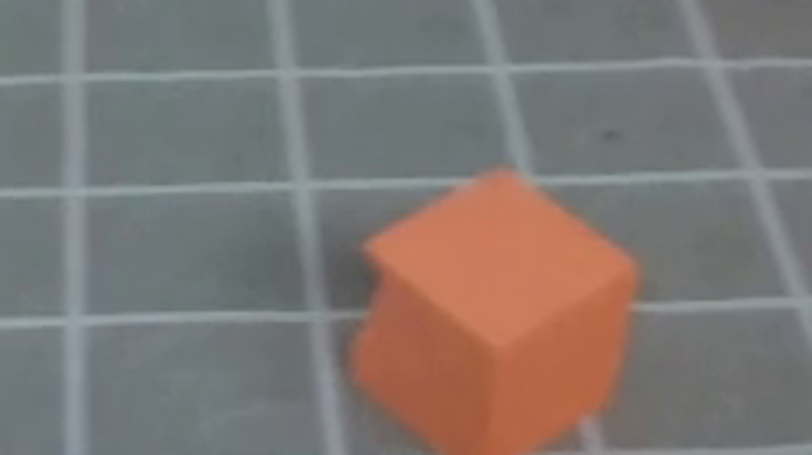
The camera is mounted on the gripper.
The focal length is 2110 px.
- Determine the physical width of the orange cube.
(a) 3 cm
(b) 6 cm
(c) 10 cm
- (b) 6 cm
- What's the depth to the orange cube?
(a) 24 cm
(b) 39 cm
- (b) 39 cm
